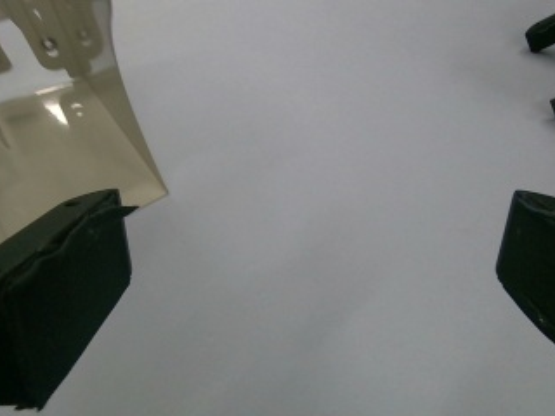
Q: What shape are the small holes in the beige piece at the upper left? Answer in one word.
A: Round
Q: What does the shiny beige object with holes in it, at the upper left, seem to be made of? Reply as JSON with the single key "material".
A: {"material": "metal"}
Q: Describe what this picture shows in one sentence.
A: A close view of a plain pale grey surface shows dark gripper fingers at the left and right edges, a shiny beige piece with holes at the upper left, and small dark objects partly in view at the upper right.
Q: In this picture, how far from the camera is pixel 156,399? (in mm)
A: 167
